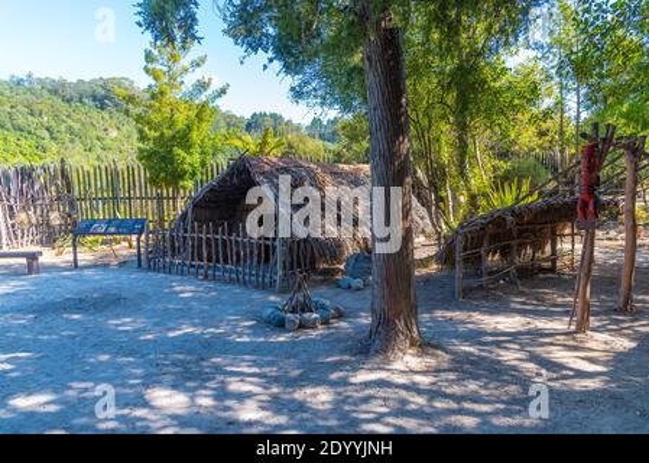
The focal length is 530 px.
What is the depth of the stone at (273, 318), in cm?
714.5
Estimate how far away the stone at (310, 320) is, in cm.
699.2
